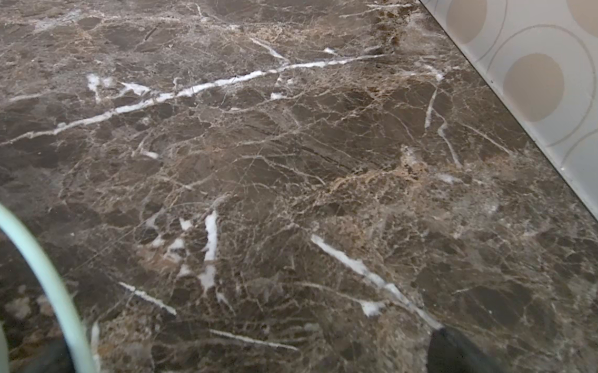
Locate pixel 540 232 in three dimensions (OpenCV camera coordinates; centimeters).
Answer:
(13.8, 2.3, 22.6)

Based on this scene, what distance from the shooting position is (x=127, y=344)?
0.15 meters

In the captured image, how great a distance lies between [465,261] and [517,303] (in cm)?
2.8

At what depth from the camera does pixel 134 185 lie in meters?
0.19

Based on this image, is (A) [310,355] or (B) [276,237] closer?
(A) [310,355]

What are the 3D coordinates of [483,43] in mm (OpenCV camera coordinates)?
(191, -142, 381)

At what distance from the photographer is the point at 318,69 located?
0.883ft

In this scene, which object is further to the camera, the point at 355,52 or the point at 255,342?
the point at 355,52

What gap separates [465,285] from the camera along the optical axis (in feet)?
0.65

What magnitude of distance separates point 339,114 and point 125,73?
152mm

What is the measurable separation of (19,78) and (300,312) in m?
0.22

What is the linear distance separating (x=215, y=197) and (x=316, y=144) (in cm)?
7.4

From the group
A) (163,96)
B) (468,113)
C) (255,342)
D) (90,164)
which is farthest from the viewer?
(468,113)

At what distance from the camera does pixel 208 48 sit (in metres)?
0.26

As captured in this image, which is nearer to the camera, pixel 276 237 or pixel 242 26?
pixel 276 237

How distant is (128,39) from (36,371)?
23.5 cm

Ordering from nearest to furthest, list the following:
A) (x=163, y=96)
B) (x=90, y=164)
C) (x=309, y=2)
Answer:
1. (x=90, y=164)
2. (x=163, y=96)
3. (x=309, y=2)

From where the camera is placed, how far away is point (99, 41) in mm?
240

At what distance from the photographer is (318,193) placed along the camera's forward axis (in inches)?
8.21

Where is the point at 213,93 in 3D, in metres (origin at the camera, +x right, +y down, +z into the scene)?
(-0.060, -0.061, 0.235)

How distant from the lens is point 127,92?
22.0cm

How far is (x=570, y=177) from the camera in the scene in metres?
0.32

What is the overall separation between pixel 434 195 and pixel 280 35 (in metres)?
0.17
